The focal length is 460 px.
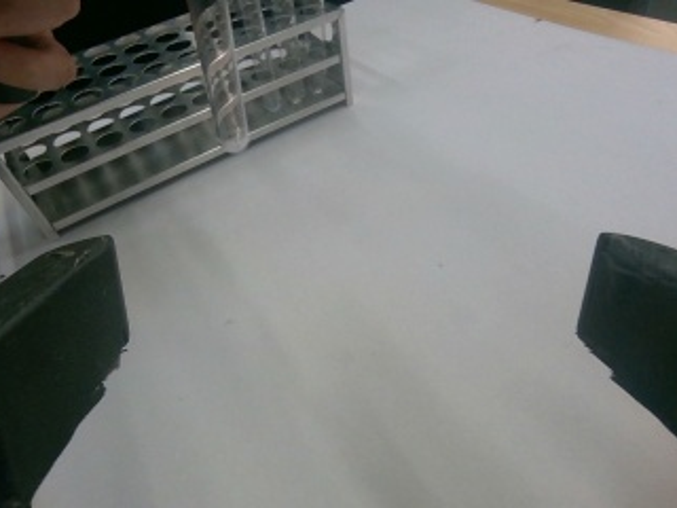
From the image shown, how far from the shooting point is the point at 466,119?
0.333m

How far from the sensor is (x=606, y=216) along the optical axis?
0.252 m

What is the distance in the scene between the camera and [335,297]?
0.770 feet

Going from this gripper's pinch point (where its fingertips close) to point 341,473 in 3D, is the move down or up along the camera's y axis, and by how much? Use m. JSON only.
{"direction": "down", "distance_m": 0.075}

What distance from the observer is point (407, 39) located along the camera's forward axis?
0.440 meters

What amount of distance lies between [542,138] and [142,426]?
0.946 feet

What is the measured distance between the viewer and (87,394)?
73 millimetres

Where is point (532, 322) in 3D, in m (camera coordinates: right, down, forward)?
(0.088, 0.031, 0.212)

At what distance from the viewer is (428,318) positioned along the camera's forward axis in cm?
21.9

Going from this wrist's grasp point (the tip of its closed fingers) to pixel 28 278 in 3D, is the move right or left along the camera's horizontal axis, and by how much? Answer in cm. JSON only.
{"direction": "left", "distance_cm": 5.2}

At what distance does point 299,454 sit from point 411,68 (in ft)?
1.088

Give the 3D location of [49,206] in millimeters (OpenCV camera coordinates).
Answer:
(-191, -31, 293)

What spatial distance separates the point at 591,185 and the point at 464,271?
0.101 m

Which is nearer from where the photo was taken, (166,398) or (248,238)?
(166,398)

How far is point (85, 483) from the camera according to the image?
181mm

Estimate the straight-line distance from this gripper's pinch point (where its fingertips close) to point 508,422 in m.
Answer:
0.110

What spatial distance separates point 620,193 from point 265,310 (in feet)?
0.680

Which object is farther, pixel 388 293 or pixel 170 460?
pixel 388 293

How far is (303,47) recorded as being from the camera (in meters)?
0.335

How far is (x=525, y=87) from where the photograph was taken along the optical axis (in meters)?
0.354

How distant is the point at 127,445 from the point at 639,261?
198mm

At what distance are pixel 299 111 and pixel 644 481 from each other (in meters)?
0.295

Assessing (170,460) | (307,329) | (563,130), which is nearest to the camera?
(170,460)

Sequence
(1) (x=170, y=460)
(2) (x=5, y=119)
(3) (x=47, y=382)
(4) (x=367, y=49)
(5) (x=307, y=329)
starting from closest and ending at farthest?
(3) (x=47, y=382) → (1) (x=170, y=460) → (5) (x=307, y=329) → (2) (x=5, y=119) → (4) (x=367, y=49)

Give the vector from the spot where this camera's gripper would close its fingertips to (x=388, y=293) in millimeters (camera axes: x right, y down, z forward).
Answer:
(21, 11, 120)

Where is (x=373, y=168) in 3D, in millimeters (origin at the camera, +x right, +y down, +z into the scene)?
(23, -57, 305)
